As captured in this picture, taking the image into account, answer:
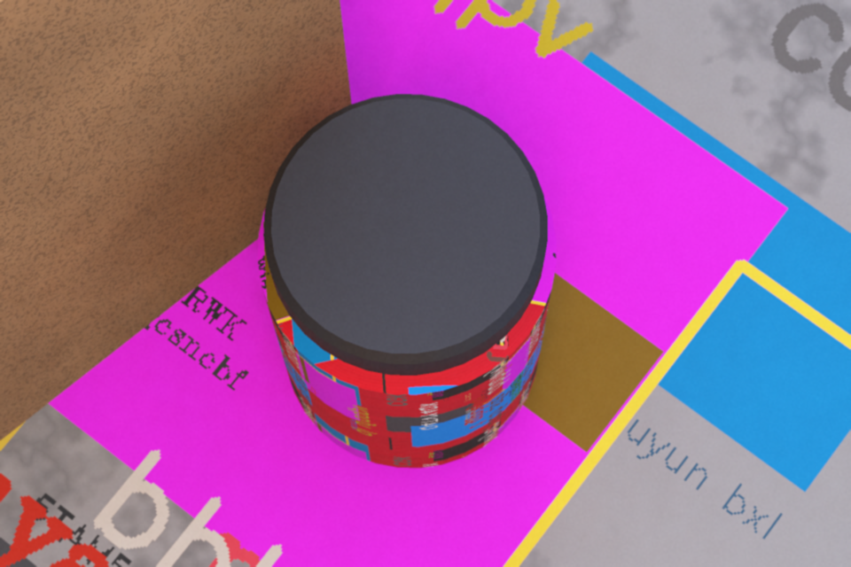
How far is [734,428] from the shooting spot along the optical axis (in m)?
0.582

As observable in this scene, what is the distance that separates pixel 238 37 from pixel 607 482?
0.182 metres

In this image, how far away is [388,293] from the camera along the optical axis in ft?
1.555

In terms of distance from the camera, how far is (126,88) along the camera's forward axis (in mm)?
451

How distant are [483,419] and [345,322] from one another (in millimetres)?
80

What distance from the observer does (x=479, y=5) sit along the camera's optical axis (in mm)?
620

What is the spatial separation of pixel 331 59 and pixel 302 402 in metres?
0.100

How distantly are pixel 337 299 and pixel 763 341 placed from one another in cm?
16.6

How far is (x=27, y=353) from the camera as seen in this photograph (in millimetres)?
542

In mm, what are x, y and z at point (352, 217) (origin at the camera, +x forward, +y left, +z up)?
(479, 17, 16)

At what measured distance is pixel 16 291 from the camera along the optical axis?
50.1cm

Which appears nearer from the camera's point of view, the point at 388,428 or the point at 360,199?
the point at 360,199

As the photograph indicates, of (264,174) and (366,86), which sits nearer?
(264,174)

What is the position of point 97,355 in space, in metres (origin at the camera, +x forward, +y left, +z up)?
(0.583, 0.094, -0.021)

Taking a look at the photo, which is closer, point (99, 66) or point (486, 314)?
point (99, 66)

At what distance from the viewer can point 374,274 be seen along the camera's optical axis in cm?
47.5

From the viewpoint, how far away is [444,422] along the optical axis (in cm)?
52.2
